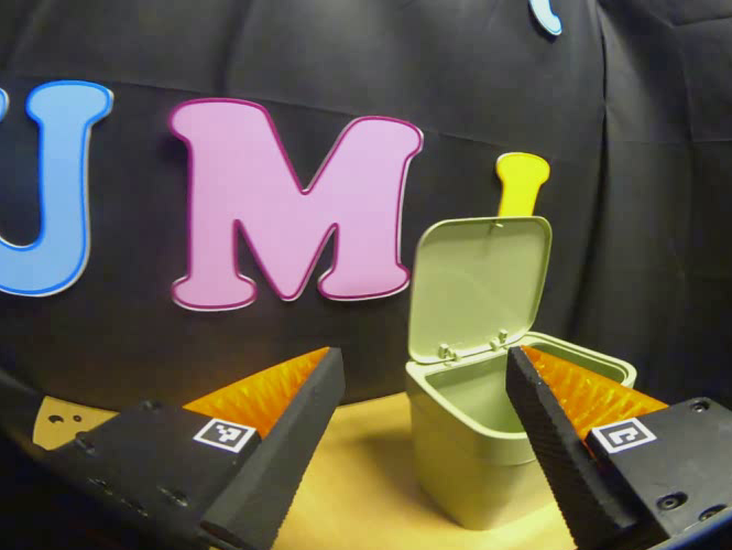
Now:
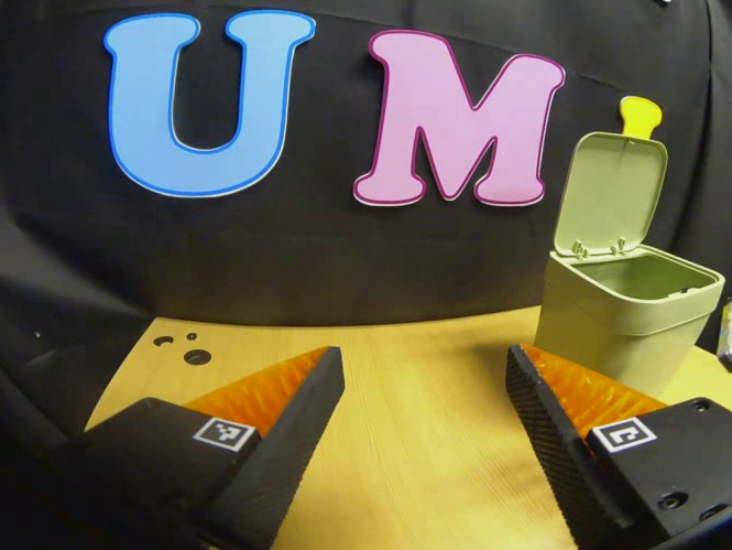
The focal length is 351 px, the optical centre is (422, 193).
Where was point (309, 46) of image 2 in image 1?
[108, 124]
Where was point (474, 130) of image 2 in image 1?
[308, 218]
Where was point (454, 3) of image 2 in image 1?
[280, 59]
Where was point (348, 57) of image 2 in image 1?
[153, 134]
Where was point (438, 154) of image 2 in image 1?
[265, 250]
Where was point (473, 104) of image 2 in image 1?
[303, 186]
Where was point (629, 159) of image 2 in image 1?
[499, 243]
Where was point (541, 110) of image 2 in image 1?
[393, 184]
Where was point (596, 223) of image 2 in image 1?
[464, 320]
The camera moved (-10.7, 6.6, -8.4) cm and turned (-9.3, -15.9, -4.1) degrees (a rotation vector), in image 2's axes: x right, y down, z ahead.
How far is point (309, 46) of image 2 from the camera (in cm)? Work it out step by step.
Match in image 1: (108, 124)
Lens distortion: too large to triangulate
Depth ≈ 43.0 cm
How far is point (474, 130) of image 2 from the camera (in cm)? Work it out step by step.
Match in image 1: (308, 218)
Lens distortion: too large to triangulate
Depth ≈ 54.8 cm
